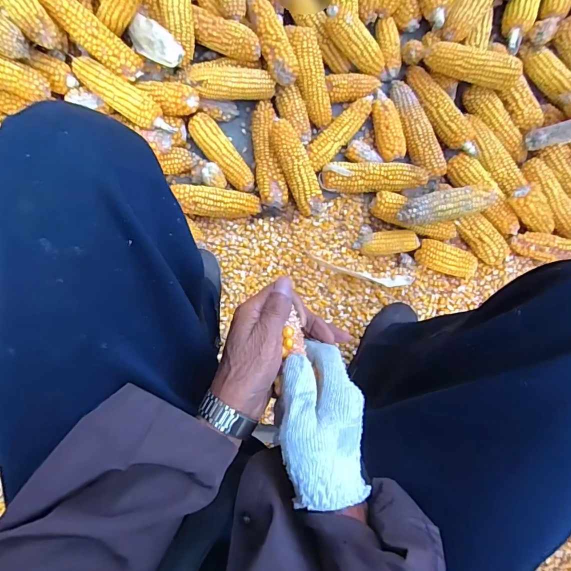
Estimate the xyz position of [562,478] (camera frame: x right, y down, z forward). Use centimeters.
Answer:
(19.2, 13.4, 27.4)

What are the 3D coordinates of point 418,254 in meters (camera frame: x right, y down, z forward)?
(0.227, -0.054, 0.677)

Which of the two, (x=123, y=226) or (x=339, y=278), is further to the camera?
(x=339, y=278)

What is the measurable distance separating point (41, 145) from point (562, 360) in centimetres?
35.8

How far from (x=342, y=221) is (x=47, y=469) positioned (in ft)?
1.86

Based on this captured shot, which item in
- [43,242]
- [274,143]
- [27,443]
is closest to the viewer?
[43,242]

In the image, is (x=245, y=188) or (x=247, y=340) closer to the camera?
(x=247, y=340)

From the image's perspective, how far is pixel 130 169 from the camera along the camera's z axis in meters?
0.26

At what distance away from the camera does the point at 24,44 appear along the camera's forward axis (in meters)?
0.56

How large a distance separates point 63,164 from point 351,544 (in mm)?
293

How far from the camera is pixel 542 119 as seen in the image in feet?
2.32

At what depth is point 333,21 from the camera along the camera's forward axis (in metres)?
0.64

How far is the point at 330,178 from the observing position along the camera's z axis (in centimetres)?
67.0

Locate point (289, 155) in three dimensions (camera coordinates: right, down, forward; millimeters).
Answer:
(7, -209, 635)

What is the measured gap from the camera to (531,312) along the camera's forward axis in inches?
11.35

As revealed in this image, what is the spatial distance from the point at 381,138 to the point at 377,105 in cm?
6.0

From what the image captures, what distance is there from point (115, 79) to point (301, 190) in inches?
12.98

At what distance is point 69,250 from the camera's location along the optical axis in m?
0.24

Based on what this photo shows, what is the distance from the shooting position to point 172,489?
0.27 metres

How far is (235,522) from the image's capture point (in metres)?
0.30

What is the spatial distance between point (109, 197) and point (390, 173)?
1.734 feet

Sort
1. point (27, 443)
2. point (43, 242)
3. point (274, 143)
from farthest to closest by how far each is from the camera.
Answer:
point (274, 143) → point (27, 443) → point (43, 242)

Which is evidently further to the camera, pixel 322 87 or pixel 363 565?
pixel 322 87
